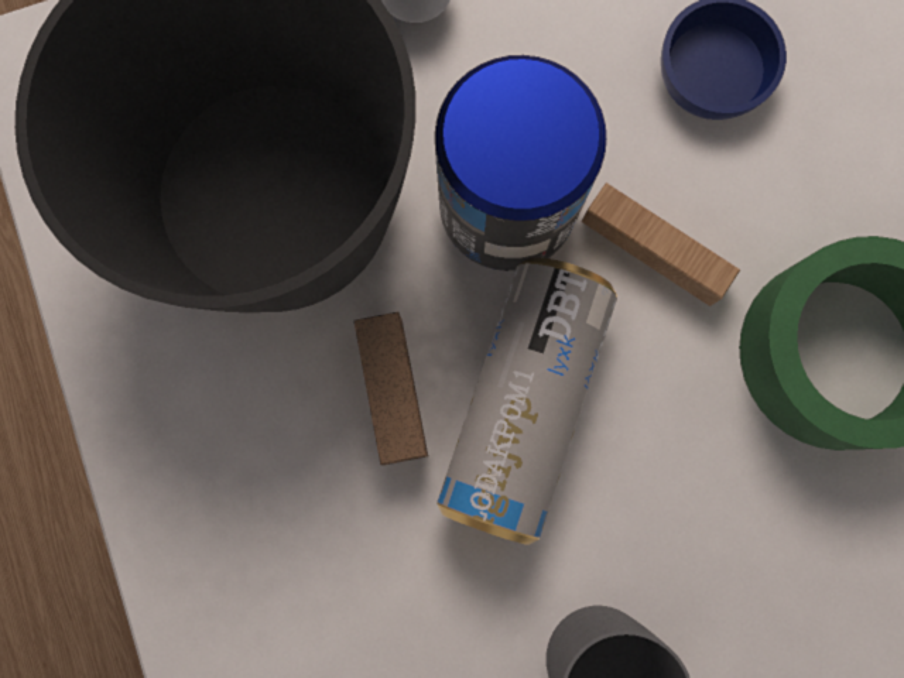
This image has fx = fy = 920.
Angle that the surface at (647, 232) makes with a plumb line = 90 deg
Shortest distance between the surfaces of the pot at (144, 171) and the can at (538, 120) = 0.009 m
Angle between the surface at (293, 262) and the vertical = 90 deg
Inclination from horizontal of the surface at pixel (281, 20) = 81 deg
